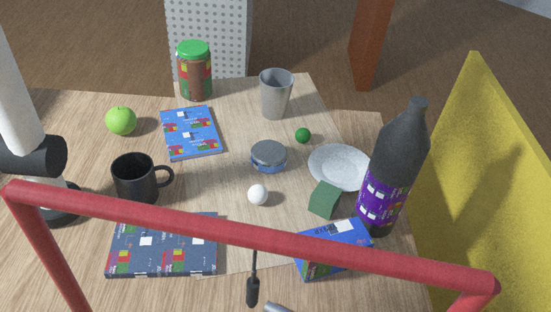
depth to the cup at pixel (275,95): 1000 mm
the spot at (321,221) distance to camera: 846 mm
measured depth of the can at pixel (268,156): 921 mm
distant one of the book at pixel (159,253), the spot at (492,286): The book at pixel (159,253)
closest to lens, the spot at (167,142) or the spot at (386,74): The spot at (167,142)
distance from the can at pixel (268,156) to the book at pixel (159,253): 318 mm
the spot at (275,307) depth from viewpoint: 686 mm
